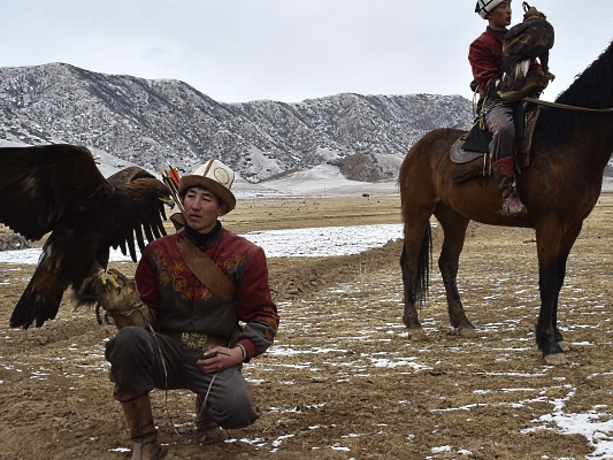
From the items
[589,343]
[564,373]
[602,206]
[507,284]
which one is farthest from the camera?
[602,206]

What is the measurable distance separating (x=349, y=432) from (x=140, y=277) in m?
1.59

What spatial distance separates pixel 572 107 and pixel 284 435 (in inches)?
156

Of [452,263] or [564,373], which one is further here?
[452,263]

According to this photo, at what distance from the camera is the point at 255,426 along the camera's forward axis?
13.2 ft

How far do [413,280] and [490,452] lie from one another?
384 cm

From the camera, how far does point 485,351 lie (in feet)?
19.3

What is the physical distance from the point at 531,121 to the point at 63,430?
4.74m

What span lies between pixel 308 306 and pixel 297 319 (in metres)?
0.98

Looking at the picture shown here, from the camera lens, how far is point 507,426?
377cm

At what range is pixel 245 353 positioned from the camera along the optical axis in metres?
3.32

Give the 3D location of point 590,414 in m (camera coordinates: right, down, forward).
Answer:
(1.79, 1.17, 3.89)

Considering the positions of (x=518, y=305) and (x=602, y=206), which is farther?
(x=602, y=206)

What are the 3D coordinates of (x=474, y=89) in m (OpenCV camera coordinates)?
(1.86, -1.56, 6.81)

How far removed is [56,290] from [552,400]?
3.71 meters

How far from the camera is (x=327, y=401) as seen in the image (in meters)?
4.50

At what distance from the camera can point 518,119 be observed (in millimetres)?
5810

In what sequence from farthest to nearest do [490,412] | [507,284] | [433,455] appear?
1. [507,284]
2. [490,412]
3. [433,455]

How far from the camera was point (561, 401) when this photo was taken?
4.21 metres

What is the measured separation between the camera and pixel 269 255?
52.0 ft

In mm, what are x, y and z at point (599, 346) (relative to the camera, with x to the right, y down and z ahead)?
(2722, 1084, 5717)

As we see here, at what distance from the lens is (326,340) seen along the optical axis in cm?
664

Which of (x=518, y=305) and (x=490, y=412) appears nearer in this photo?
(x=490, y=412)
